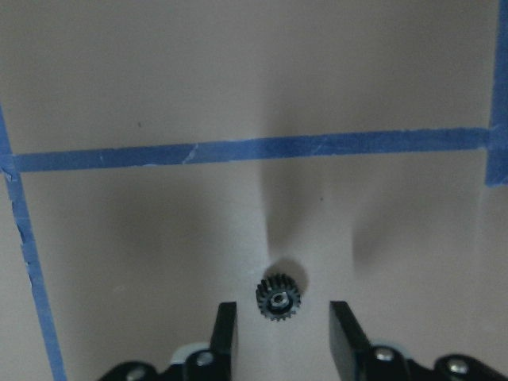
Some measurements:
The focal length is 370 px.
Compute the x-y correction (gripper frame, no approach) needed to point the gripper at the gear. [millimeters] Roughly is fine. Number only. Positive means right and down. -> [+0, -2]
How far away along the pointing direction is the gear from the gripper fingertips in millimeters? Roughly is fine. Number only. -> 28
